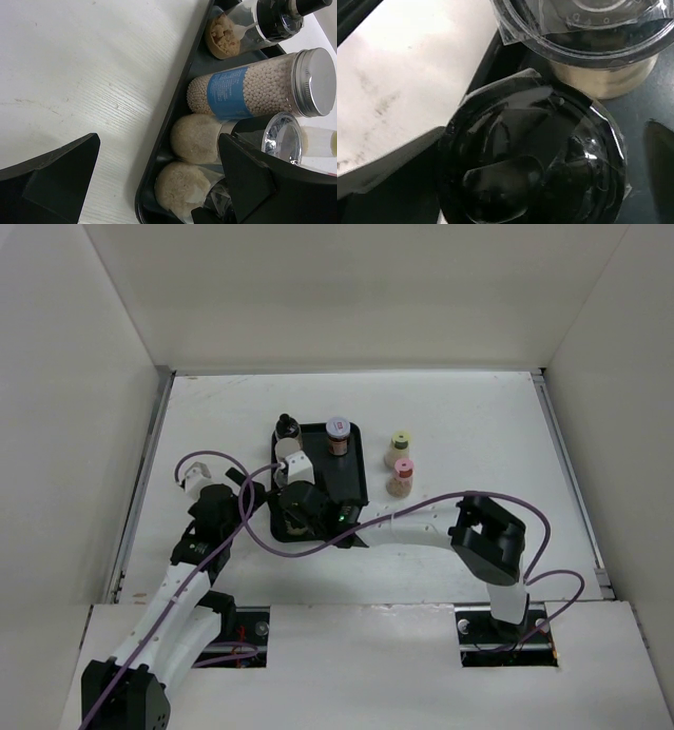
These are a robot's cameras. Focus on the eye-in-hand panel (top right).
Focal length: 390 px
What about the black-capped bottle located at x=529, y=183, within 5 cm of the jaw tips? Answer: Yes
